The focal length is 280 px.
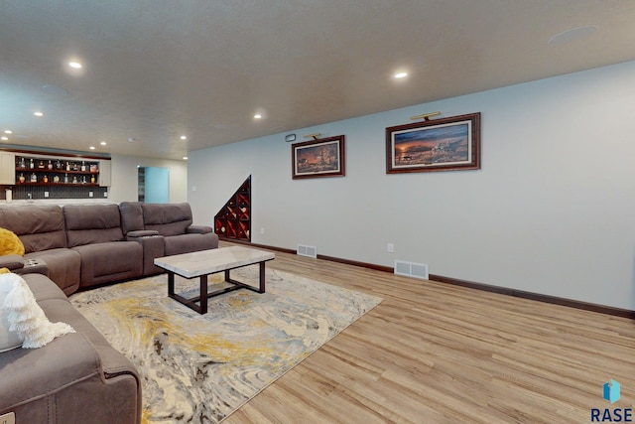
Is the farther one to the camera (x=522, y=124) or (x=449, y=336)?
(x=522, y=124)

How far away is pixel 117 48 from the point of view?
7.52 ft

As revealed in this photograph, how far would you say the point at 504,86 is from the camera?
3143 millimetres

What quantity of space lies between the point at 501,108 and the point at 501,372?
8.98 feet

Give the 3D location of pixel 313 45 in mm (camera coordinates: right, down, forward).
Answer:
(-36, -1330, 2262)

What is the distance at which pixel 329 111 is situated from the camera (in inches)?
159

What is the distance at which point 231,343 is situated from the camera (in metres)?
2.10

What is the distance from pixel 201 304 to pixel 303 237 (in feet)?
8.77

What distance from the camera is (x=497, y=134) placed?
3223 millimetres

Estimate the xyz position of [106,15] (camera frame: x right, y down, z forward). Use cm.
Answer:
(-140, -130, 188)

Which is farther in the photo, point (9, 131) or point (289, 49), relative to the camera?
point (9, 131)

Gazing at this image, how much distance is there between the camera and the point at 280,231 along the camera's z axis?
18.0 feet

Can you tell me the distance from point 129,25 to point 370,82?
2140mm

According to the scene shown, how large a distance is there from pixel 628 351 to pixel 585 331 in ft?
0.96

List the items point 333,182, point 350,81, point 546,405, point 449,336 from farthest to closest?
point 333,182 > point 350,81 > point 449,336 > point 546,405

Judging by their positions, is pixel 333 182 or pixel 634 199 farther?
pixel 333 182

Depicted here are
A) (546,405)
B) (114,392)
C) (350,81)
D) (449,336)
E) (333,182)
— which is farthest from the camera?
(333,182)

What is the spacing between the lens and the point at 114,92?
3.26 m

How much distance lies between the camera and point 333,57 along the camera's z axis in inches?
96.7

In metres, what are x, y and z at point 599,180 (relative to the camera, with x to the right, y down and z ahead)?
(2.68, -0.30, 2.69)

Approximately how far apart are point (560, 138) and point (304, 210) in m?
3.56

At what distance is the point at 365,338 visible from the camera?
2.21 meters

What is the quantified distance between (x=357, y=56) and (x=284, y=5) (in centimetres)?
85
